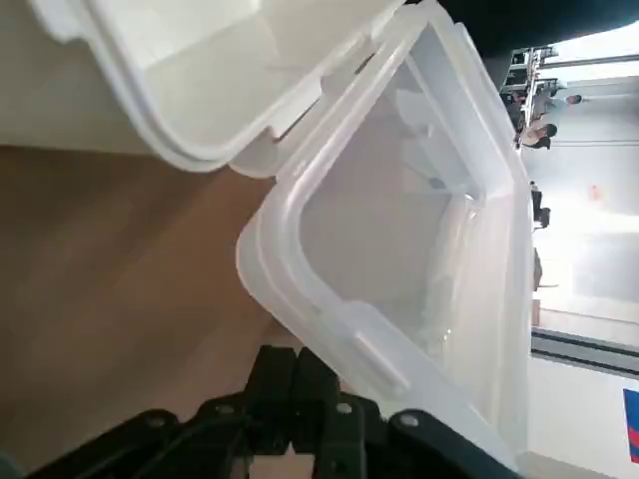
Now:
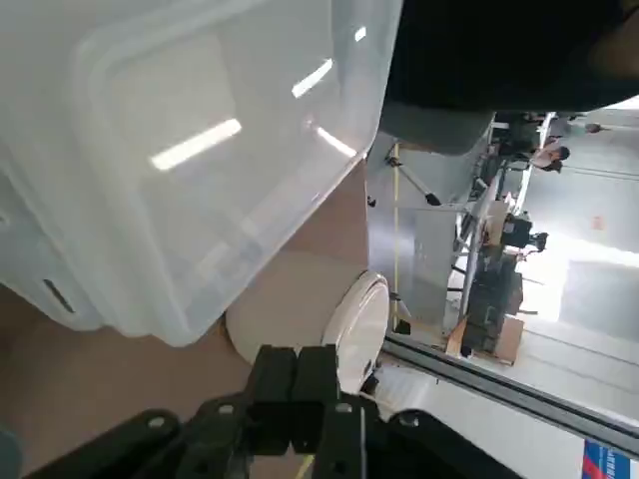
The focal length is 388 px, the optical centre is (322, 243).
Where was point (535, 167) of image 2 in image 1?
[525, 146]
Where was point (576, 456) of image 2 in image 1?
[619, 430]
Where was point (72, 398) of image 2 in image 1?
[97, 389]
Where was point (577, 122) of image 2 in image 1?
[558, 96]
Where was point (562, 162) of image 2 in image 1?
[550, 138]
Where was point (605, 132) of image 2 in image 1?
[587, 103]
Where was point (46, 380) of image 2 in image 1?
[56, 361]
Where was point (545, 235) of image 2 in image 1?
[548, 210]
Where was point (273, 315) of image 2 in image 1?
[343, 262]
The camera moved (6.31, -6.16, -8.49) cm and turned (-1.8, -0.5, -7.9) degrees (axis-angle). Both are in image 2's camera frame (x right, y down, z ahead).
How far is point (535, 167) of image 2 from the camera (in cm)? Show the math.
Same point in image 1: (525, 146)
Lens distortion: small
Without the rotation = (525, 146) rotated by (1.8, 0.5, 7.9) degrees = (543, 162)
Disparity in x = 543 - 535 = 8 px, too small to triangulate
Depth by eye: about 581.0 cm
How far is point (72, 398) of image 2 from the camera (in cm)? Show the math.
Same point in image 1: (97, 389)
Lens distortion: small
Without the rotation = (97, 389) rotated by (1.8, 0.5, 7.9) degrees = (87, 343)
Disparity in y = 343 - 398 = -55 px
Pixels from centre = 343 - 243 = 100 px
Depth = (focal length * move down - pixels from centre * move ahead) / disparity = (388 * (-6.16) - 100 * (-8.49)) / (-55) = (-2390.08 - (-849)) / (-55) = -1541.08 / (-55) = 28.0 cm
